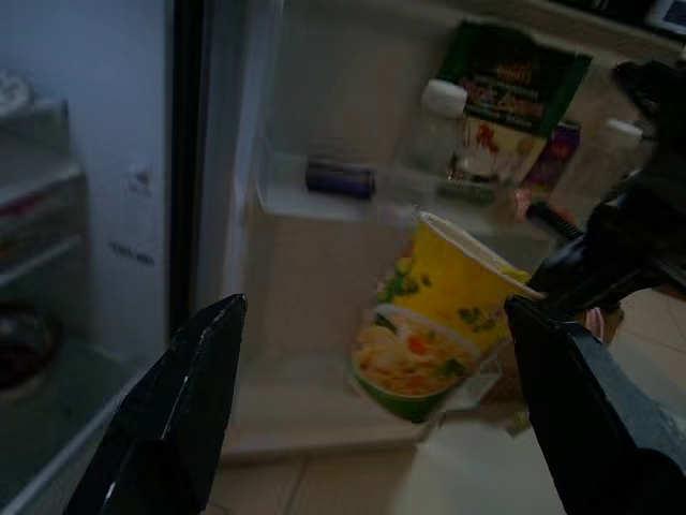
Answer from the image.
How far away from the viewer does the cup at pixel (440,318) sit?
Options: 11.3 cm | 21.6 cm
21.6 cm
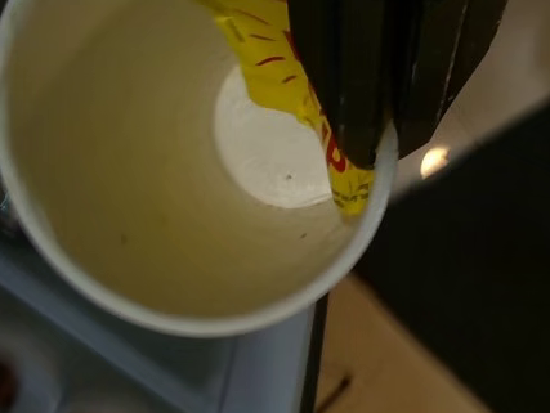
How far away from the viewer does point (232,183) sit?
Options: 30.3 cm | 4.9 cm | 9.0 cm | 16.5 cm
16.5 cm
